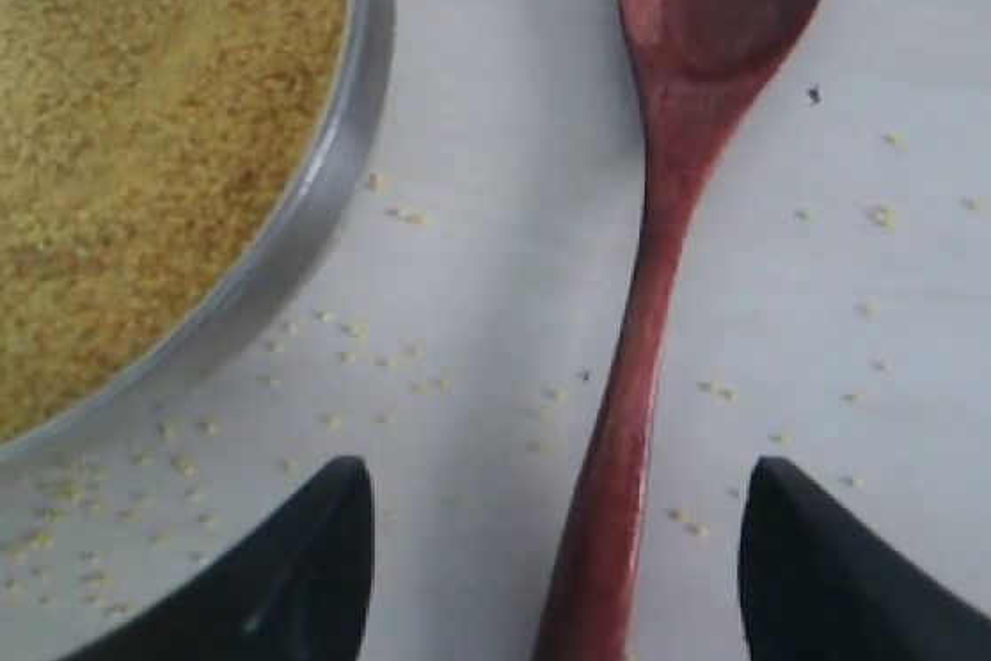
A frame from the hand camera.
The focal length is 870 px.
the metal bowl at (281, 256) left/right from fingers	left by 0.036 m
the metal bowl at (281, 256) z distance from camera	0.113 m
